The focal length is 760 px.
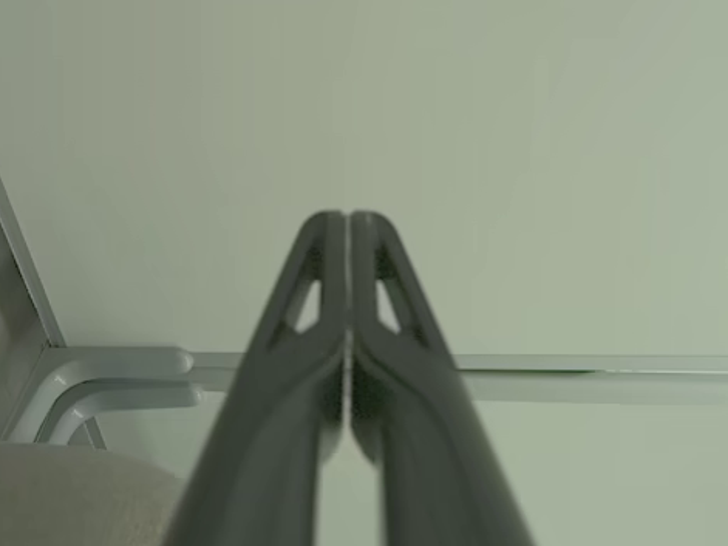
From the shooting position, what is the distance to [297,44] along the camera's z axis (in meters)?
0.697

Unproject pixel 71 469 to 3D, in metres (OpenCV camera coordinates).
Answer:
(-0.307, 0.207, 0.780)

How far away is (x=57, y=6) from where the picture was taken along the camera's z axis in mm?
682

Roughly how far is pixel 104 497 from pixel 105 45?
450mm

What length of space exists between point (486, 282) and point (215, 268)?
0.301m

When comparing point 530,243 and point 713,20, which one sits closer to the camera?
point 713,20

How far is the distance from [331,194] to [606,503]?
566 mm

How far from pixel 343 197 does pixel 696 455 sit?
55.2 cm

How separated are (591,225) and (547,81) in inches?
6.49

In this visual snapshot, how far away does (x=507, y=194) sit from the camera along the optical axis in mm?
769

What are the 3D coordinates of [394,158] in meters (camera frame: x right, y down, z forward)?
(0.030, -0.115, 0.756)

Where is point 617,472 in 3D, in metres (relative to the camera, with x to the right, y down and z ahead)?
(0.317, 0.250, 0.967)

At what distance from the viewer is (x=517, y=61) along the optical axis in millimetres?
690

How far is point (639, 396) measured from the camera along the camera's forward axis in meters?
0.890

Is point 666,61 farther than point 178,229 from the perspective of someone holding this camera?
No

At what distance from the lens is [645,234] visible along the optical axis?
2.574 feet

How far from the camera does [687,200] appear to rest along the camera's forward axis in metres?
0.760

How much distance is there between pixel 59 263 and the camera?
84.6 cm

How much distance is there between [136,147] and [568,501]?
0.701 meters

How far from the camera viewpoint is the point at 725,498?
0.985 meters
